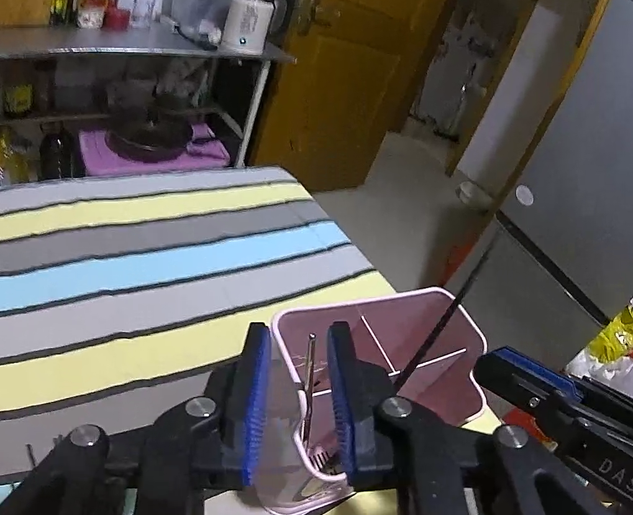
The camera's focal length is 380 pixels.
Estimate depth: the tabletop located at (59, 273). roughly 32 cm
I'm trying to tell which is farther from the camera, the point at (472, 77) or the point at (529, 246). the point at (472, 77)
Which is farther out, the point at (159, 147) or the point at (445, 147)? the point at (445, 147)
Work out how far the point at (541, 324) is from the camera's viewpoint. roughly 98 cm
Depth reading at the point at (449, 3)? roughly 262 cm
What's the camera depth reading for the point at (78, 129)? roughly 118 cm
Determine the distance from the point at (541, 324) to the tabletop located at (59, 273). roughly 116 cm
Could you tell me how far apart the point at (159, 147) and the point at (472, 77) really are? roughly 357 cm
